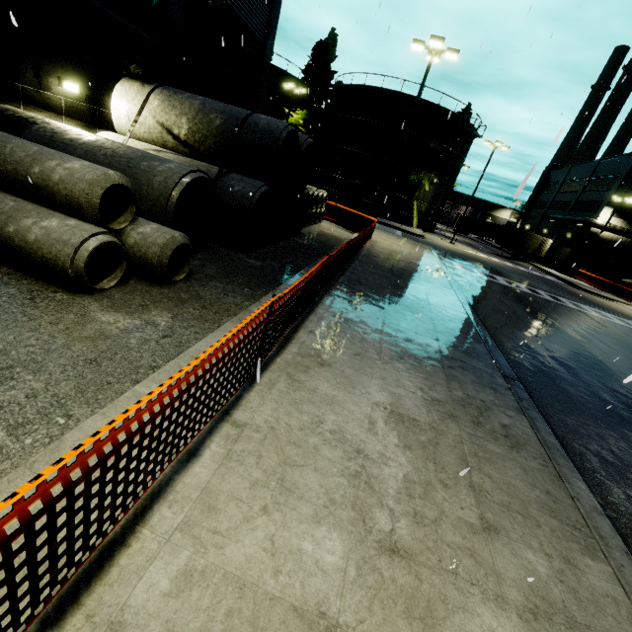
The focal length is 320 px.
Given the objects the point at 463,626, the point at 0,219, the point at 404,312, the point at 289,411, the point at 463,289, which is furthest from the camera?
the point at 463,289

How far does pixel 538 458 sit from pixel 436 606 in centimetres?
285

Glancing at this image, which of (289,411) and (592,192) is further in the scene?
(592,192)

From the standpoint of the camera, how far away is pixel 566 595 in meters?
2.64

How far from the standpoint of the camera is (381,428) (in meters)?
3.87

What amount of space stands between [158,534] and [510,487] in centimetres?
360

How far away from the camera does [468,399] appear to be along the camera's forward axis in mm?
5090

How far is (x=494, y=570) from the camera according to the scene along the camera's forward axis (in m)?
2.66

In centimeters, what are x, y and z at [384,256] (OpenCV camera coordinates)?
(319, -278, 1470)

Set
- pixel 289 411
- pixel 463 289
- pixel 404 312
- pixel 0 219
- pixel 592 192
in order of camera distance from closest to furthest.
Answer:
pixel 289 411, pixel 0 219, pixel 404 312, pixel 463 289, pixel 592 192

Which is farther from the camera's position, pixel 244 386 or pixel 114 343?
pixel 114 343

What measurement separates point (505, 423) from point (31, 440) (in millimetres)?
5688

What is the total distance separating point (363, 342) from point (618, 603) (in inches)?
162

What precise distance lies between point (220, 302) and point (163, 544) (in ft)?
14.1

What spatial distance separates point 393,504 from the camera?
296 cm

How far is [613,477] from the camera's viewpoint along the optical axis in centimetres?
478

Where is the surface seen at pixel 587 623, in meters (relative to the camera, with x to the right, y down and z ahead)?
(2.13, 2.42, 2.49)

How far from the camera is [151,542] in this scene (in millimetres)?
2145

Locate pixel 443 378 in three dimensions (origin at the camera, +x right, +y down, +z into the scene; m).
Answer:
(2.22, 1.09, 5.48)

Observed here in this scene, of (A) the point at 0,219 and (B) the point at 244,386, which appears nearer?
(B) the point at 244,386

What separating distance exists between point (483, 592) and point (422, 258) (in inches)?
656

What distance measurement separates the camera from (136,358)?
155 inches

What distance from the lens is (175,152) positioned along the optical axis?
395 inches
